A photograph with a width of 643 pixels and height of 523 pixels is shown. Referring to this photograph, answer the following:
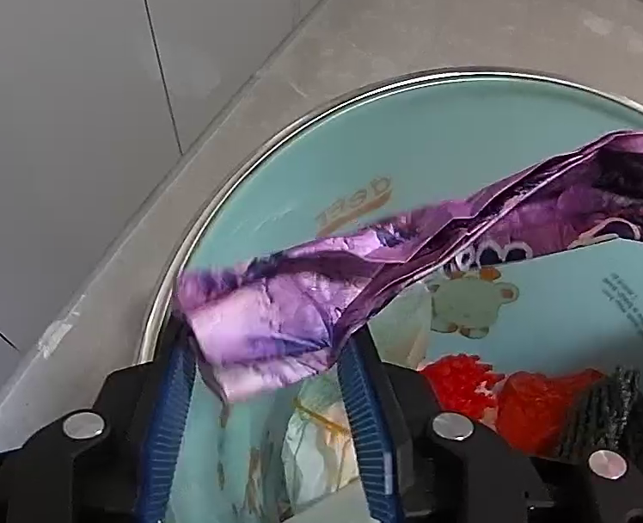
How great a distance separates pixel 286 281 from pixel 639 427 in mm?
182

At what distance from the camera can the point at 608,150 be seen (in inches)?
4.12

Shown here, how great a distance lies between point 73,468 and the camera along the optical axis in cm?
6.6

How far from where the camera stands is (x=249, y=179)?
15.1cm

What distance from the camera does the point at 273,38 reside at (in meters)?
0.95

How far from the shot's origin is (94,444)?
0.07 metres

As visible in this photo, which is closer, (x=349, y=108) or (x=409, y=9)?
(x=349, y=108)

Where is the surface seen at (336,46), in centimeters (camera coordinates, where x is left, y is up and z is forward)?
(-4.0, 47.0, 110.7)

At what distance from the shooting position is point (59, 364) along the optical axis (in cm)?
67.2

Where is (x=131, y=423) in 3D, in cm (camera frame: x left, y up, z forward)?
(3.1, -2.8, 8.2)

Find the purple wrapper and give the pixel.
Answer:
[434,251]

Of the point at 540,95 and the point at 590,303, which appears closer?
the point at 540,95

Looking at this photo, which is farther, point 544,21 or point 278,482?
point 544,21

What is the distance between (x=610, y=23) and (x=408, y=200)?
147.2 centimetres

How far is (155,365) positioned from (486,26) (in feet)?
4.39

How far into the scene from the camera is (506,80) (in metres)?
0.18

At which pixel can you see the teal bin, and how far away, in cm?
(519, 119), 19.1 cm

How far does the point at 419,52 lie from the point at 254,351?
1.15m

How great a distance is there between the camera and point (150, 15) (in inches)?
23.16
